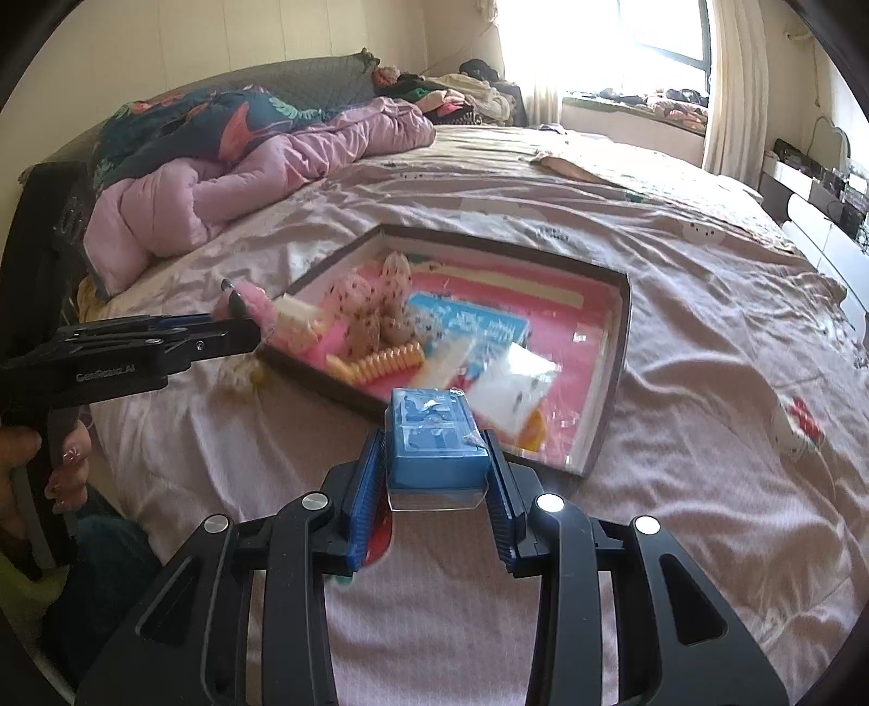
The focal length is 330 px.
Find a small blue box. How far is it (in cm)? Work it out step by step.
Location: (439, 452)
Opposite edges: (387, 440), (484, 440)
Size in the image = 484 - 387 = 97 px
Physical size ≈ 3.0 cm
Depth = focal length · physical size / size in the image = 330 · 3.0 / 97 = 10.2 cm
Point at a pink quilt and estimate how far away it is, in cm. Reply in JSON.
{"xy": [170, 212], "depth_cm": 50.3}
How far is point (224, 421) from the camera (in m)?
0.23
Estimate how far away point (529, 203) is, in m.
0.47
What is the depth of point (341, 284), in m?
0.28
